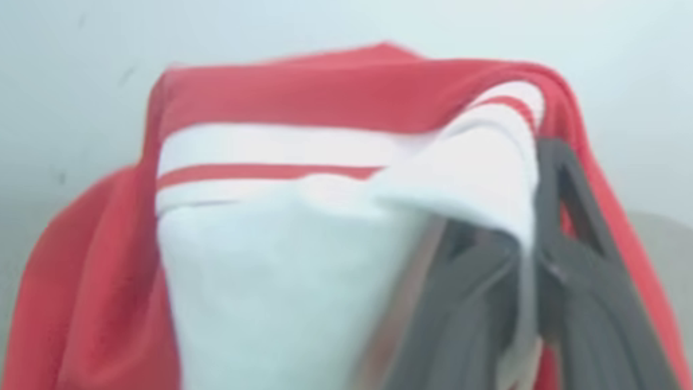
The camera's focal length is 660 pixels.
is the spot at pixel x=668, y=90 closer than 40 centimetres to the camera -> No.
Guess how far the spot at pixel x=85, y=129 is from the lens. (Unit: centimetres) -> 54.1
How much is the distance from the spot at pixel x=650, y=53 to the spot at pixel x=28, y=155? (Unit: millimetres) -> 595
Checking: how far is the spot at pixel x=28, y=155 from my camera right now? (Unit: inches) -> 21.2
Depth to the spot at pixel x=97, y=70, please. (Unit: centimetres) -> 51.8
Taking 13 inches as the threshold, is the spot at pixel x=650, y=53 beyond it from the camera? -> Yes.
